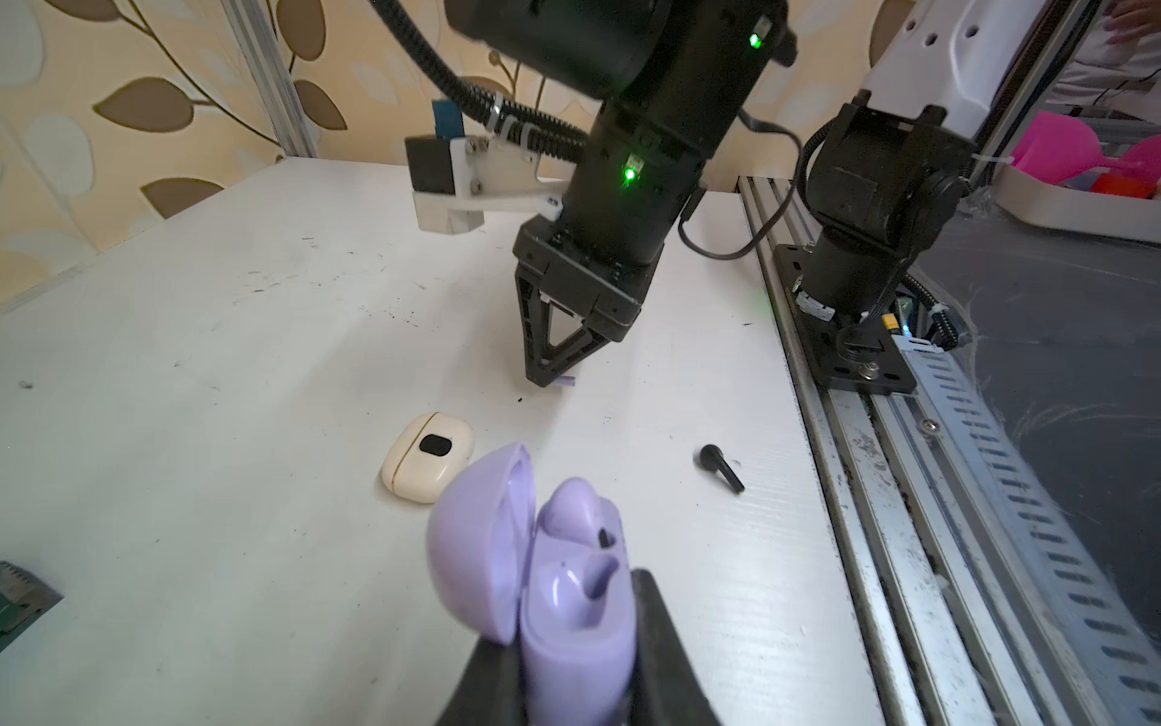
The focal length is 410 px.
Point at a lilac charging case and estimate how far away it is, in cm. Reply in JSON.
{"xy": [510, 576], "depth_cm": 7.4}
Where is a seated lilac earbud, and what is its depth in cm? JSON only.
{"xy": [570, 515], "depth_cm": 9.0}
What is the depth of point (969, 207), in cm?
51.3
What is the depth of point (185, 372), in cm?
30.8
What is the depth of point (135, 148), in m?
0.47
